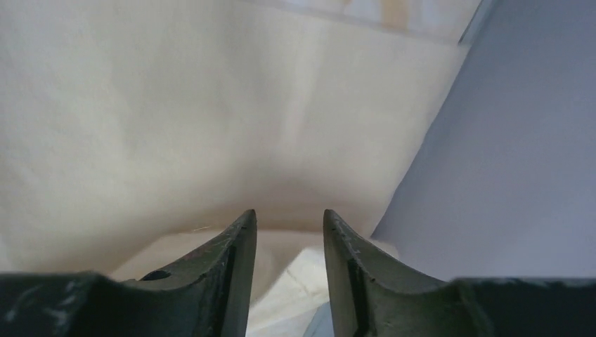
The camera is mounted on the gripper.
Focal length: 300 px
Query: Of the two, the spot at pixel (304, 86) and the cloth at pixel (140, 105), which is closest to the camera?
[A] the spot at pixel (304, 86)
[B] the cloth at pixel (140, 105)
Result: B
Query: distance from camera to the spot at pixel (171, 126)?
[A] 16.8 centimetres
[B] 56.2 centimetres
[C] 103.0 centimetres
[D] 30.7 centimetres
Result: A
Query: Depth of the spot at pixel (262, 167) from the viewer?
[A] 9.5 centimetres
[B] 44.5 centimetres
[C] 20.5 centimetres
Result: C
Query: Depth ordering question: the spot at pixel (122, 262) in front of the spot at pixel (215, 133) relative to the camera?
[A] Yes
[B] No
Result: B
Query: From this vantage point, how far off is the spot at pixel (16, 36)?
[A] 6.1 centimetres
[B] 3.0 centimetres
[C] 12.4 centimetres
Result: C
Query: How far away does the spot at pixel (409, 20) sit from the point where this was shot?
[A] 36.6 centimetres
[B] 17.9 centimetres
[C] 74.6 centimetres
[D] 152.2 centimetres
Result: B
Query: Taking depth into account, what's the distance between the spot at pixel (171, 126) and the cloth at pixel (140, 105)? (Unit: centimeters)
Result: 1.9 centimetres
